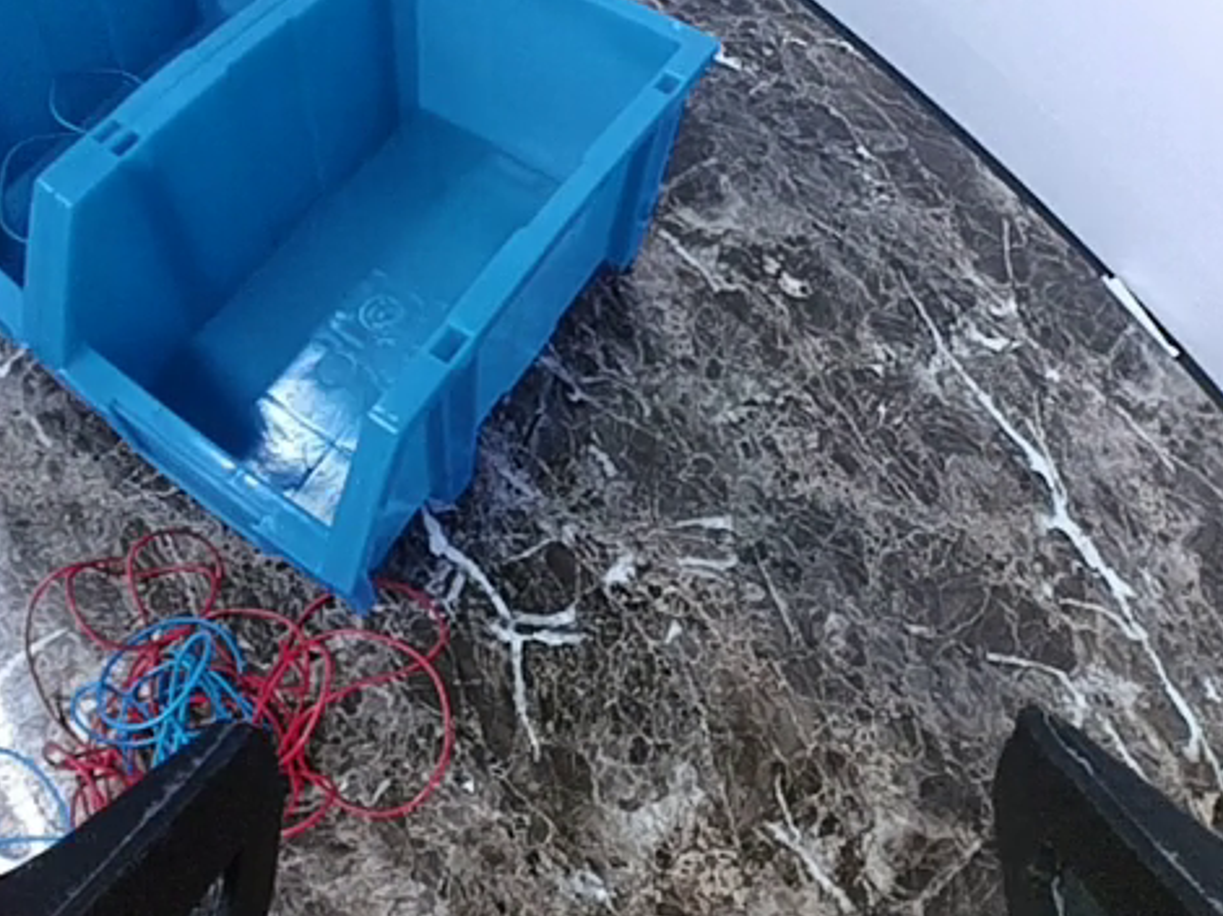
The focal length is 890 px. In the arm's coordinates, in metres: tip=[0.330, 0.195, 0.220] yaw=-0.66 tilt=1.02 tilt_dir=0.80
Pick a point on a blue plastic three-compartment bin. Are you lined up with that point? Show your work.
Blue plastic three-compartment bin: at (284, 157)
Going straight down, the gripper lands at: (528, 814)
Offset right in the picture ≈ -0.118 m
Offset up in the picture ≈ 0.239 m
Picture right, in the arm's axes = (cos(yaw), sin(yaw)) = (cos(-0.66), sin(-0.66)) = (0.790, -0.613)
Picture up, in the arm's axes = (-sin(yaw), cos(yaw)) = (0.613, 0.790)
Move = offset right × picture right + offset up × picture up = -0.118 × (0.790, -0.613) + 0.239 × (0.613, 0.790) = (0.053, 0.261) m
Goal = tip + move = (0.330, 0.195) + (0.053, 0.261) = (0.383, 0.456) m
Length of the move = √(0.053² + 0.261²) = 0.266 m
Lined up (within 0.02 m)? 0.266 ≥ 0.02, so no
